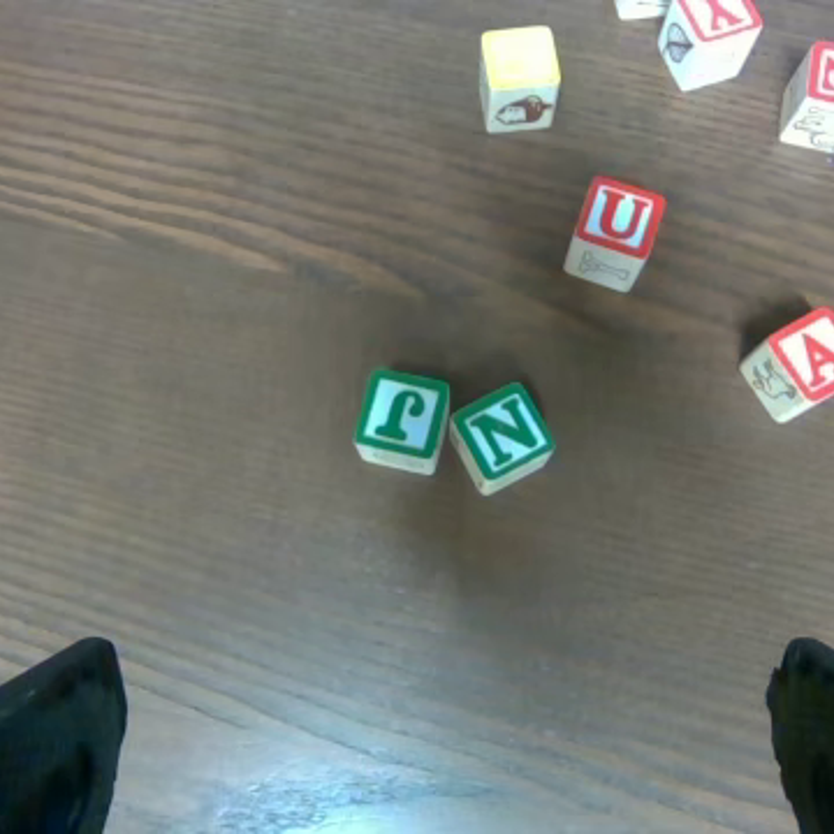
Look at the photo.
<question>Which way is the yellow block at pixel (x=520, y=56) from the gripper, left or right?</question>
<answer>Right.</answer>
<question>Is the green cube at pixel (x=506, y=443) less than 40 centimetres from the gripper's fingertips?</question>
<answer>Yes.</answer>
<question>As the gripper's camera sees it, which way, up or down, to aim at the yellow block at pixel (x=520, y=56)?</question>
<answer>Up.</answer>
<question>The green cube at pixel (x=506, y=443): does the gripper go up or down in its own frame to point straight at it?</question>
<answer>Down.</answer>
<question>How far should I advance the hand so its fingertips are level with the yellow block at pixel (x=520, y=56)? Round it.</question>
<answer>About 28 centimetres.</answer>
